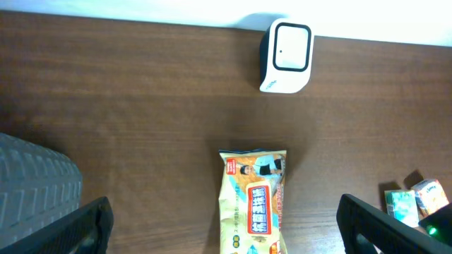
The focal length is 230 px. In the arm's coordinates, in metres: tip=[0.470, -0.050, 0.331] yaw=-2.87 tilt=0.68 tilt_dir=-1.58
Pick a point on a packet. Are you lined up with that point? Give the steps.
Packet: pixel (251, 192)
Spot straight below the gripper: (187, 180)
Gap right in the image ≈ 0.115 m
Gap up in the image ≈ -0.022 m
Image right, in the arm's axes = (cos(yaw), sin(yaw)) = (cos(-2.87), sin(-2.87)) = (-0.963, -0.268)
Image up, in the arm's axes = (-sin(yaw), cos(yaw)) = (0.268, -0.963)
Move = gap right · image right + gap up · image up = 0.115 · (-0.963, -0.268) + (-0.022) · (0.268, -0.963) = (-0.117, -0.010) m
Goal = tip + move = (0.470, -0.050) + (-0.117, -0.010) = (0.353, -0.060) m
Distance to move = √((-0.117)² + (-0.010)²) = 0.117 m
Lined up (within 0.02 m)? 0.117 ≥ 0.02, so no
